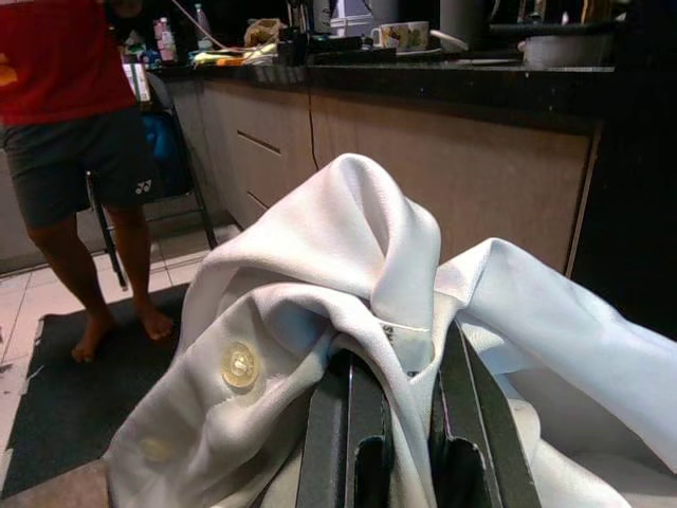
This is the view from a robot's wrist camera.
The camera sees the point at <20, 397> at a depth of 115.4 centimeters.
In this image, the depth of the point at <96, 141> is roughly 112.1 centimeters.
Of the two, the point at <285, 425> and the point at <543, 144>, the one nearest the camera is the point at <285, 425>.
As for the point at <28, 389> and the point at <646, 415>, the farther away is the point at <28, 389>.
